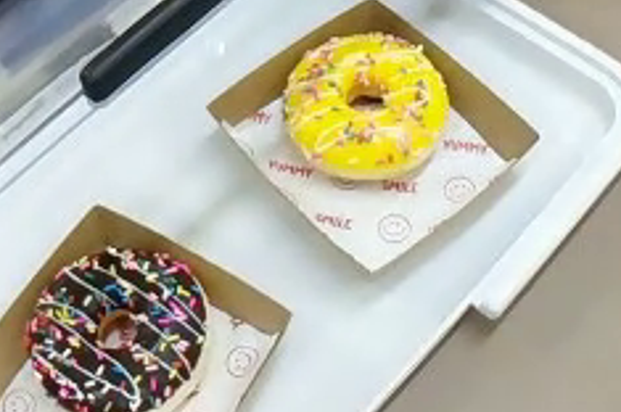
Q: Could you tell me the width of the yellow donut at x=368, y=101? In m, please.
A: 0.091 m
